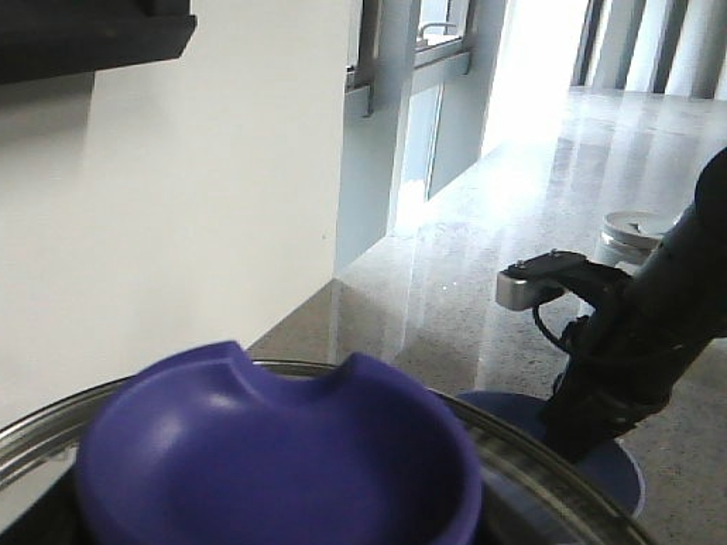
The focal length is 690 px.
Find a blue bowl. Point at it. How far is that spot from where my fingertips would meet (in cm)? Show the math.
Where the fingertips would meet: pixel (273, 508), depth ≈ 11.6 cm
Blue bowl: pixel (283, 508), depth ≈ 10.9 cm
Ahead = object depth − fingertip depth = 10.9 − 11.6 = -0.7 cm
Right of the fingertips ≈ 0.2 cm
Down from the fingertips ≈ -0.2 cm
Distance = √(ahead² + right² + down²) = √((-0.7)² + 0.2² + (-0.2)²) = 0.8 cm
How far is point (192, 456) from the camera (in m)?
0.116
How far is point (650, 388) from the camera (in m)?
0.436
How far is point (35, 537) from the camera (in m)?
0.091
